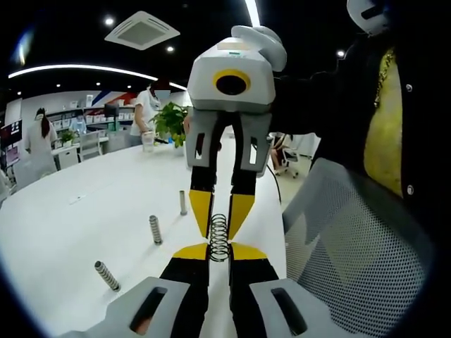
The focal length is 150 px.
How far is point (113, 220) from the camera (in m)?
0.26
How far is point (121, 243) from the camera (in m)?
0.21
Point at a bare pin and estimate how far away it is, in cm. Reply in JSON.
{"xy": [182, 201], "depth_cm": 31.7}
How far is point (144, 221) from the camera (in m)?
0.28
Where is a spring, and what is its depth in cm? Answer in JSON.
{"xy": [219, 237], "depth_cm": 13.5}
